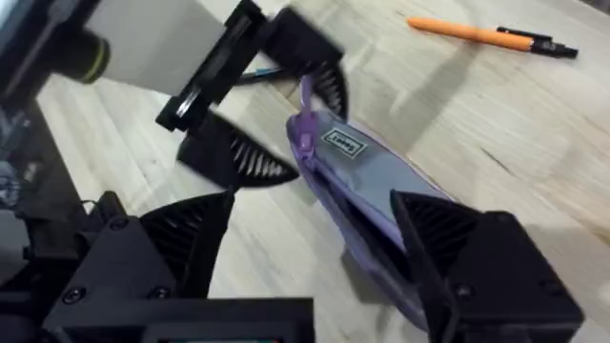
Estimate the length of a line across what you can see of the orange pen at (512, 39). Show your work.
Actual size ≈ 14.5 cm
Edge pixels: (407, 20), (577, 51)
Size in pixels = √((577 − 407)² + (51 − 20)²) = 173 px
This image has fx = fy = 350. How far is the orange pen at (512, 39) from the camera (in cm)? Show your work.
Distance from the camera = focal length × actual size / size in pixels = 350 × 14.5 / 173 = 29.3 cm
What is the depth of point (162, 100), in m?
0.516
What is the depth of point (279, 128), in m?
0.406
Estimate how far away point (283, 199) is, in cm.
38.9
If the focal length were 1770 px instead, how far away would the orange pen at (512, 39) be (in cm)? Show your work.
Distance from the camera = focal length × actual size / size in pixels = 1770 × 14.5 / 173 = 148.4 cm
